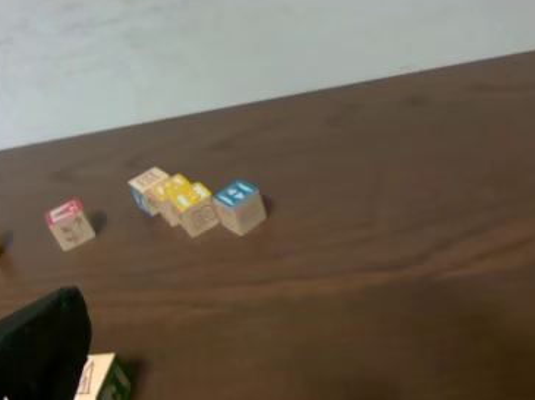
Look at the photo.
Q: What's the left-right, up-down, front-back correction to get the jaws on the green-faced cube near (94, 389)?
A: 119 millimeters left, 152 millimeters down, 107 millimeters forward
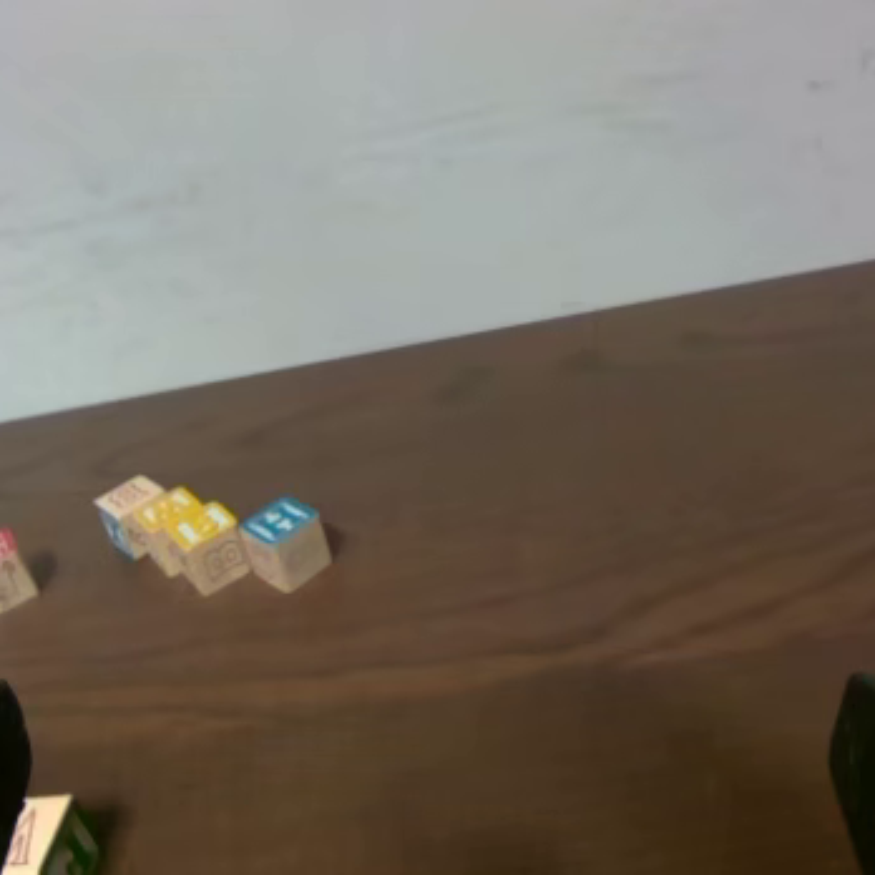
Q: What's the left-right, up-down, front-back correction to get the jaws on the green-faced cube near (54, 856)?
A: 116 millimeters left, 157 millimeters down, 110 millimeters forward
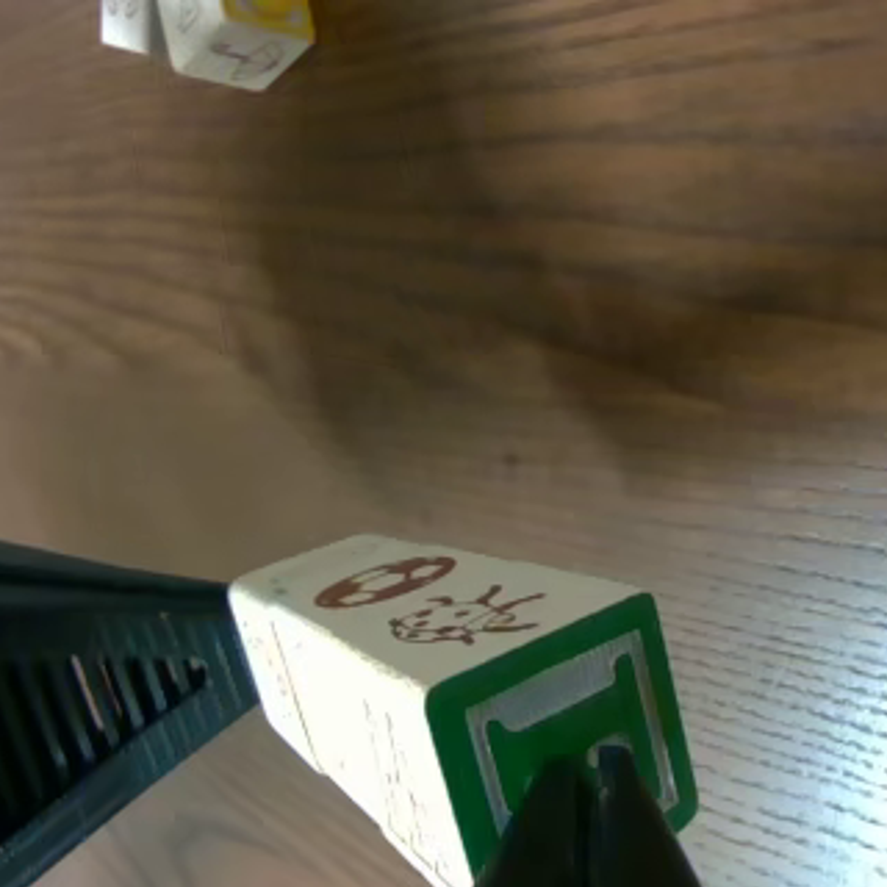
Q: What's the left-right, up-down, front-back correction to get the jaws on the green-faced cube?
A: 12 millimeters left, 13 millimeters up, 11 millimeters forward
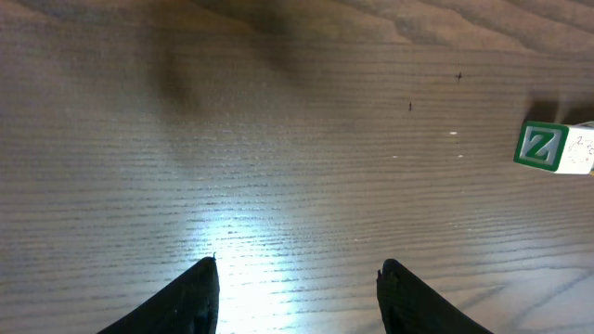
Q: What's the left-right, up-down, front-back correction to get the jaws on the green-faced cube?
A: 163 millimeters right, 2 millimeters up, 106 millimeters forward
